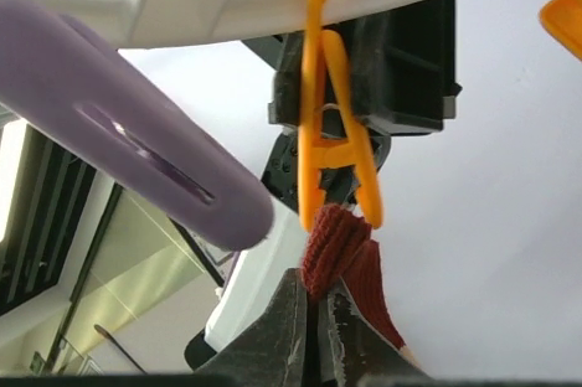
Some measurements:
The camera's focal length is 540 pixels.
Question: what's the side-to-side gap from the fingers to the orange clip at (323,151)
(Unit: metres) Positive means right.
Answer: 0.002

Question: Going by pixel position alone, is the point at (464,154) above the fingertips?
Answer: yes

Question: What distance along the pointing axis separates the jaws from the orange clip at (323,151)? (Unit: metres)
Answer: 0.033

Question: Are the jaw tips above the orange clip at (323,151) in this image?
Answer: no

